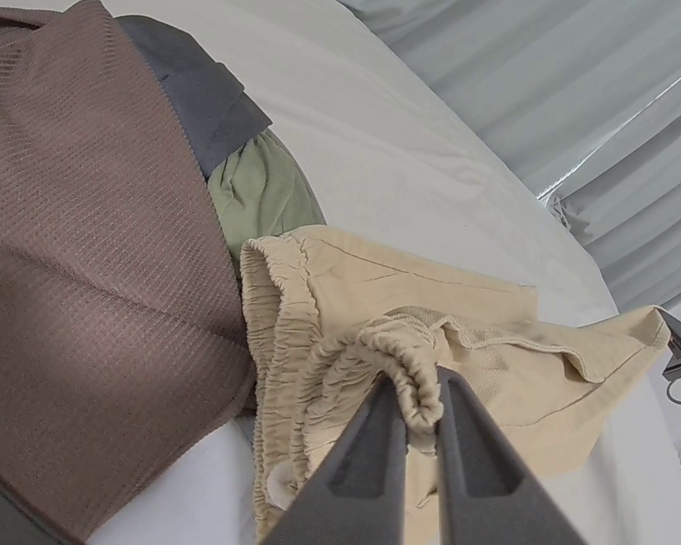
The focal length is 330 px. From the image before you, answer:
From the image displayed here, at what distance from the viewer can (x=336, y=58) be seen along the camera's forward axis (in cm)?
50.1

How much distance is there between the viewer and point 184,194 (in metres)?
0.162

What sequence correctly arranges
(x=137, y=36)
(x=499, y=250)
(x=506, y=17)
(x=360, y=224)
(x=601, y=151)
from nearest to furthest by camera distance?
(x=137, y=36) < (x=360, y=224) < (x=499, y=250) < (x=506, y=17) < (x=601, y=151)

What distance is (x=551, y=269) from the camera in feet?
2.233

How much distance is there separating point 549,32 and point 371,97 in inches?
30.64

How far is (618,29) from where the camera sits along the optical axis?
0.611m

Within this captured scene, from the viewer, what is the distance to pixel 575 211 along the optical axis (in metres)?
1.171

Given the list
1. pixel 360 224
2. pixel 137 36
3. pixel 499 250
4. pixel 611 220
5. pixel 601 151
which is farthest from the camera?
pixel 611 220

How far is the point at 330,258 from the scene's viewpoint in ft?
0.713

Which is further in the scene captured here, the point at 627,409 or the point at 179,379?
the point at 627,409

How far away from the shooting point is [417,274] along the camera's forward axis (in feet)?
1.017

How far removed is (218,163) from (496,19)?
105.9cm

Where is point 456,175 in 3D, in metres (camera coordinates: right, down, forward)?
(0.224, -0.187, 0.587)

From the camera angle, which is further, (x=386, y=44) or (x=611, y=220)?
(x=611, y=220)

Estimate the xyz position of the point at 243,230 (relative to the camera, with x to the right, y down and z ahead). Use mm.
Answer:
(-57, -23, 191)

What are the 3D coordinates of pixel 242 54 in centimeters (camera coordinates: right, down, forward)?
(-12.4, -23.8, 32.0)

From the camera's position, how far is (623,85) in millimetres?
739

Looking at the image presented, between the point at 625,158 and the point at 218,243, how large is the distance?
1505mm

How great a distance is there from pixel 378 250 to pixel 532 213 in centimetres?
86.6

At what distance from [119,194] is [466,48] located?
3.619 feet

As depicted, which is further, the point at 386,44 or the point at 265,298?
the point at 386,44

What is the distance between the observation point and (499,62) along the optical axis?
84.2 cm

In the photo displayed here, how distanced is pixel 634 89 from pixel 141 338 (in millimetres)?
1426
